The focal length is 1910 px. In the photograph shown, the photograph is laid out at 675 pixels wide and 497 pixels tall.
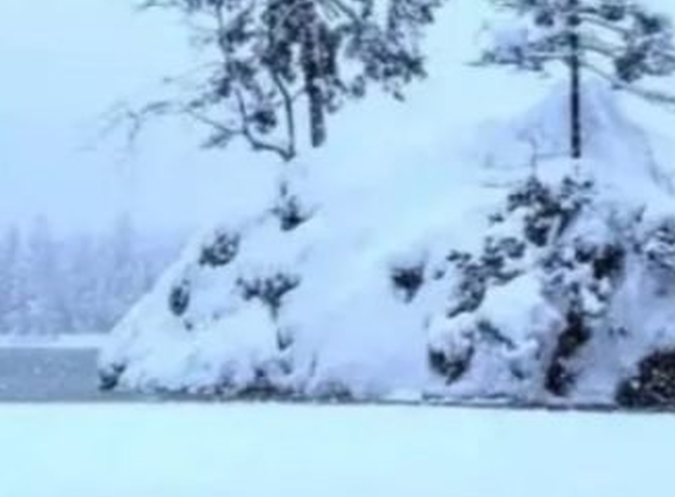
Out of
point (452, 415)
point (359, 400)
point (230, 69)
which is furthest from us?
point (230, 69)

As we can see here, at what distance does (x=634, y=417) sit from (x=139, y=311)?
1858 centimetres

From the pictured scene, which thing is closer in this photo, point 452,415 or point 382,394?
point 452,415

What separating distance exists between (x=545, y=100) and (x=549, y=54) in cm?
149

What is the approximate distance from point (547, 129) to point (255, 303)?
6692 millimetres

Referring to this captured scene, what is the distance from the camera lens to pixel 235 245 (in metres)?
39.4

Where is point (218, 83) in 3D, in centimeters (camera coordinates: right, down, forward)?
(-263, -363, 4203)

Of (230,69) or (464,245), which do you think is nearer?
(464,245)

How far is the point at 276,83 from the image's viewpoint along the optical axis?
42.3 meters

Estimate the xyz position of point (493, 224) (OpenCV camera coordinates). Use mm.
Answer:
(2882, -440, 35226)

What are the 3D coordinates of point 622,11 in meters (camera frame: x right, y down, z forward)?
(5.44, -4.53, 36.47)

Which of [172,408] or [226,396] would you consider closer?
[172,408]

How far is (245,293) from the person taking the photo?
38065 millimetres

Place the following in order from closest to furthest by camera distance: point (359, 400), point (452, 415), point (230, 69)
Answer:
point (452, 415) → point (359, 400) → point (230, 69)

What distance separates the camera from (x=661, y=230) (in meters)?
35.0

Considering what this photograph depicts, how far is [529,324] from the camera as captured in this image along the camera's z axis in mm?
33044

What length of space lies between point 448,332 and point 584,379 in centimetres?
268

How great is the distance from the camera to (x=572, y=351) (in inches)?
1344

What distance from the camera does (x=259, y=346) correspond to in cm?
3643

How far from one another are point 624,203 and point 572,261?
1791mm

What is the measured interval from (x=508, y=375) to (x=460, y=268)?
2.91 metres

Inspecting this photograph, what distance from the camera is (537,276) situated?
33908 millimetres

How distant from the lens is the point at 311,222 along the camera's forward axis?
38.1 m
